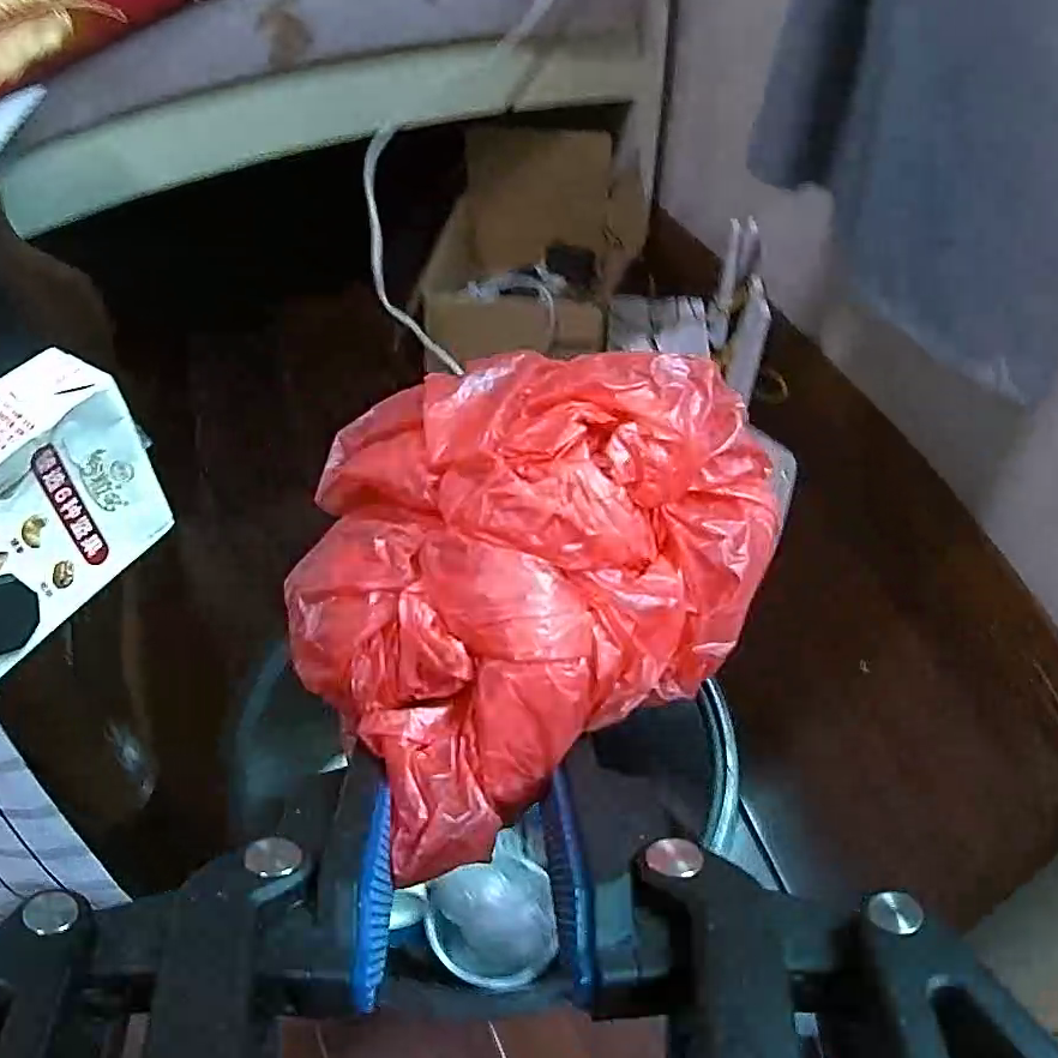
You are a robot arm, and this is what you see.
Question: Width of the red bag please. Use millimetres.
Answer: It measures about 77 mm.

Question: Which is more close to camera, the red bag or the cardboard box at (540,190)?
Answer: Looks like the red bag.

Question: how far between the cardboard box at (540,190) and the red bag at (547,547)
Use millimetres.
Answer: approx 916 mm

